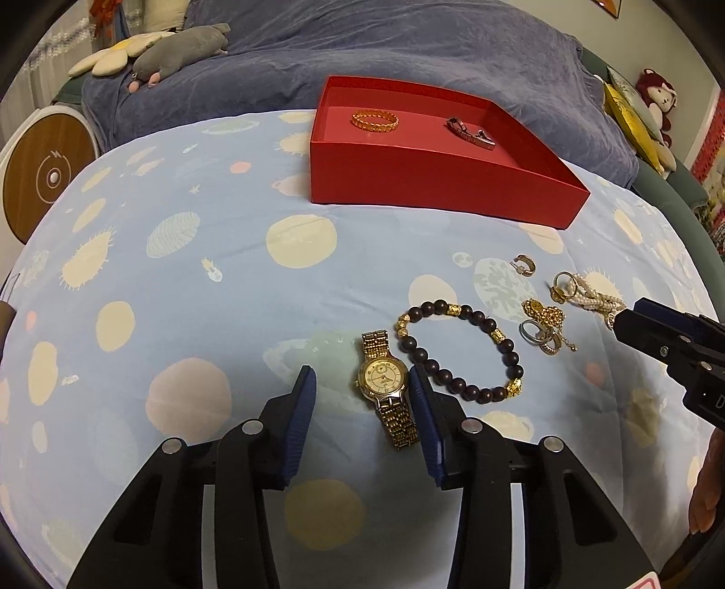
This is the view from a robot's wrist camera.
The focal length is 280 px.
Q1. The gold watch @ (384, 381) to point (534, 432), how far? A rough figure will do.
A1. 9 centimetres.

